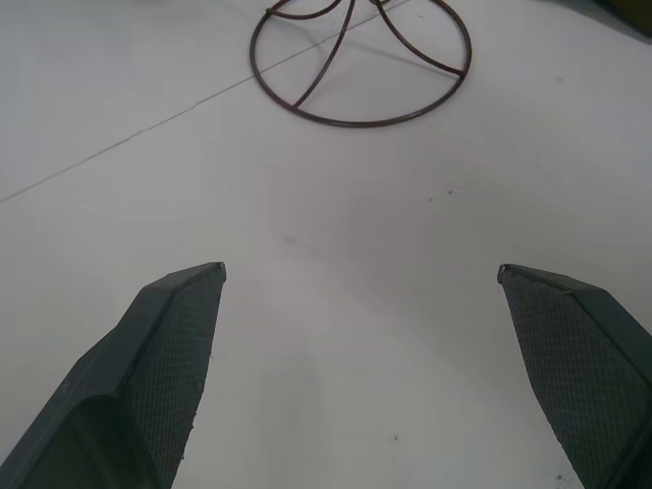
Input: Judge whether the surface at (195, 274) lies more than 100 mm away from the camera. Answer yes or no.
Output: No
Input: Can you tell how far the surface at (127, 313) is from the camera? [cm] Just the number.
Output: 7
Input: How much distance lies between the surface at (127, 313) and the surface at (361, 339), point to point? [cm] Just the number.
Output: 13
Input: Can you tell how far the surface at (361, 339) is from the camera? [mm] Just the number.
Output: 188
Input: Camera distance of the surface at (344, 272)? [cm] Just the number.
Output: 21
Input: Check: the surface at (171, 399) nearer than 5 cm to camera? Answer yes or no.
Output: No
